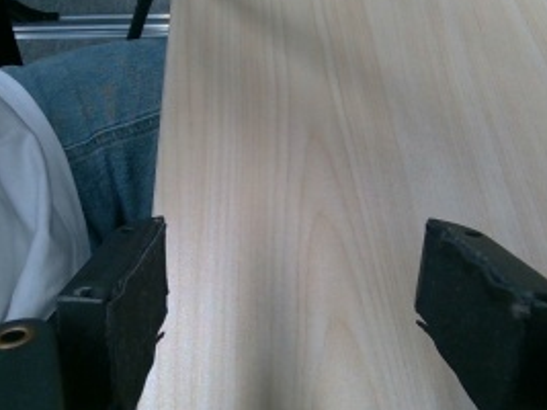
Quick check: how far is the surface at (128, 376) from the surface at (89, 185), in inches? 9.9 in
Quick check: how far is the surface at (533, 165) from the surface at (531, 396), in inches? 5.9 in
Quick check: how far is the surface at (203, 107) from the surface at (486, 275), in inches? 6.1 in
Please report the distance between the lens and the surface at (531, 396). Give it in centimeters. 7.2 cm
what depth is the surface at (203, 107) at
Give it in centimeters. 20.6 cm
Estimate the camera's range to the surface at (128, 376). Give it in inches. 2.9 in
